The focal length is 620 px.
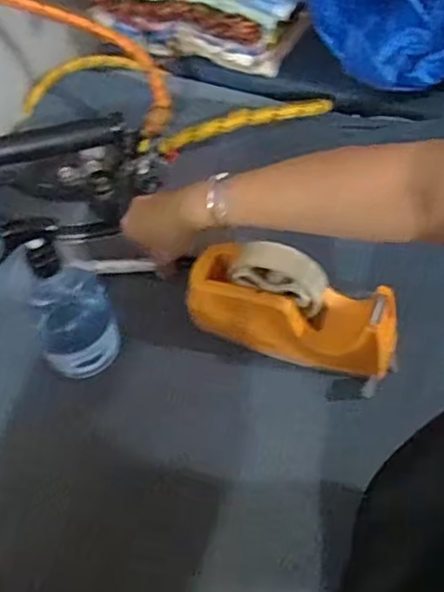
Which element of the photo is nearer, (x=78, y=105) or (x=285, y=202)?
(x=285, y=202)

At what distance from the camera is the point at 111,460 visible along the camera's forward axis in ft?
1.893

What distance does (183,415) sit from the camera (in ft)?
1.934

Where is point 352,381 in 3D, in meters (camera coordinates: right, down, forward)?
(0.122, 0.080, 0.582)

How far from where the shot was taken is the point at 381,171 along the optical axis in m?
0.444

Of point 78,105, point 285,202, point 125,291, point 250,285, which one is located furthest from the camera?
point 78,105

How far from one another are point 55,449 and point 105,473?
5.1 centimetres

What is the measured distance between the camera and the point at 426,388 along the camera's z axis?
578 millimetres

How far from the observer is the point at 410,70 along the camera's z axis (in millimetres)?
750

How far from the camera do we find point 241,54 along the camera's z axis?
0.846 metres

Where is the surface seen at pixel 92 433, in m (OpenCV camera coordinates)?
(-0.118, 0.125, 0.587)

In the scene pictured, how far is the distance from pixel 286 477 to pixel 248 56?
57.5 cm

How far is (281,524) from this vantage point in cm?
53.9

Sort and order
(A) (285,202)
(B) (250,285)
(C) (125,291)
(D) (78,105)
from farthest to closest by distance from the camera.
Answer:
(D) (78,105) > (C) (125,291) > (B) (250,285) > (A) (285,202)

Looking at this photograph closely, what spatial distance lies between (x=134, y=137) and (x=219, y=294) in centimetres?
26.7

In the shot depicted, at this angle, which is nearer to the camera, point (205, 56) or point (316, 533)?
point (316, 533)

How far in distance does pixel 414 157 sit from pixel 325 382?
244 millimetres

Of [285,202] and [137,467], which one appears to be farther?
[137,467]

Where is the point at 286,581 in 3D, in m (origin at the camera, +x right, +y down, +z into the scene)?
(0.053, 0.230, 0.517)

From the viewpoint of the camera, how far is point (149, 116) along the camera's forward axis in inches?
28.04

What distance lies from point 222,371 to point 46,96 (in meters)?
0.437

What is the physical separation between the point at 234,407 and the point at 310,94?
1.559ft

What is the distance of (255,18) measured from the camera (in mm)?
791
